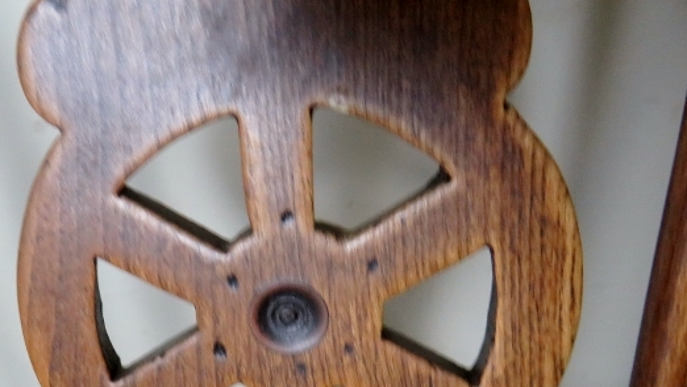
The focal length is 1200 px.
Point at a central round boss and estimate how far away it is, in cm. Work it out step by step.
Pixel: (288, 317)
Endpoints: (249, 315), (328, 320)
Size in the image = sqrt((328 - 249)^2 + (320 - 315)^2) = 79 px
Physical size ≈ 1.4 cm
Distance = focal length * physical size / size in the image = 1200 * 1.4 / 79 = 21.3 cm
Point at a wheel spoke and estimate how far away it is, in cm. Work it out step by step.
Pixel: (419, 238)
Endpoints: (361, 266), (482, 208)
Size in the image = sqrt((482 - 361)^2 + (266 - 208)^2) = 134 px
Physical size ≈ 2.3 cm
Distance = focal length * physical size / size in the image = 1200 * 2.3 / 134 = 20.6 cm
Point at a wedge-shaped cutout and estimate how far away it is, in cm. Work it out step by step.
Pixel: (363, 170)
Endpoints: (313, 155), (444, 178)
Size in the image = sqrt((444 - 313)^2 + (178 - 155)^2) = 133 px
Physical size ≈ 3.1 cm
Distance = focal length * physical size / size in the image = 1200 * 3.1 / 133 = 28.0 cm
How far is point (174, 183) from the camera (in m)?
0.289
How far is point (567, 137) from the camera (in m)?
0.279
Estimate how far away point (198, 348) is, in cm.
22.2
